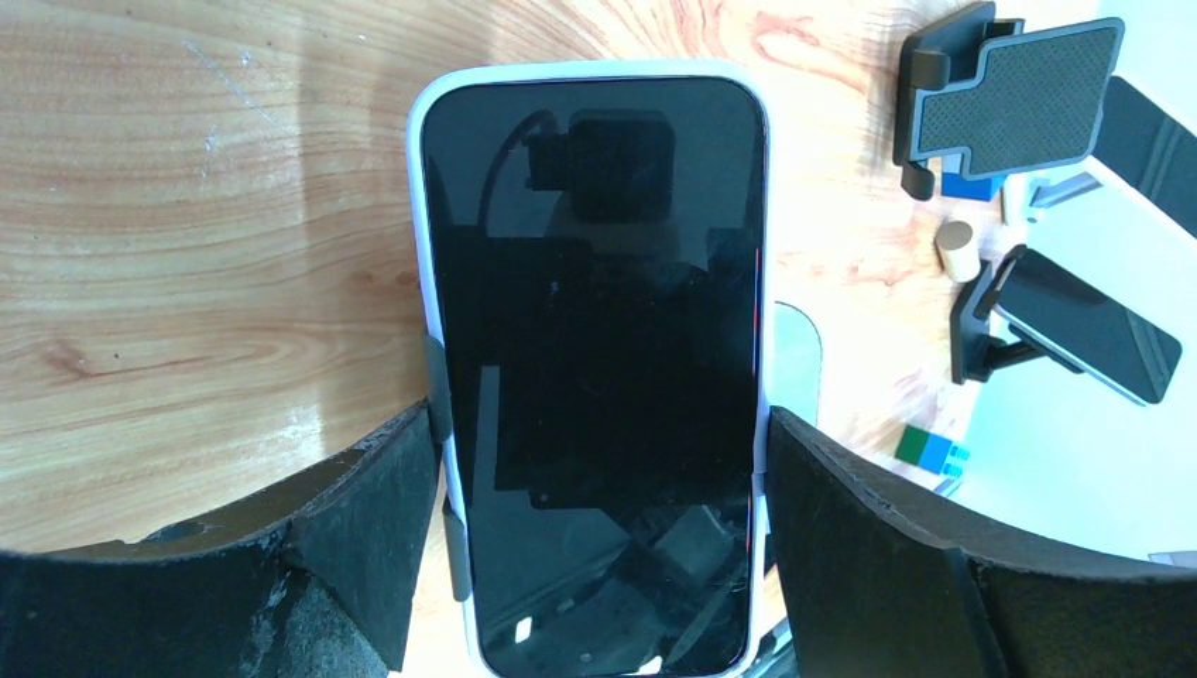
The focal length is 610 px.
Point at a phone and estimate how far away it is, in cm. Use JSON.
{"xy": [587, 165], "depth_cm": 12.2}
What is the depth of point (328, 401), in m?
0.16
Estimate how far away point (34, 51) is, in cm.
10.2
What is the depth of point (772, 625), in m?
0.43
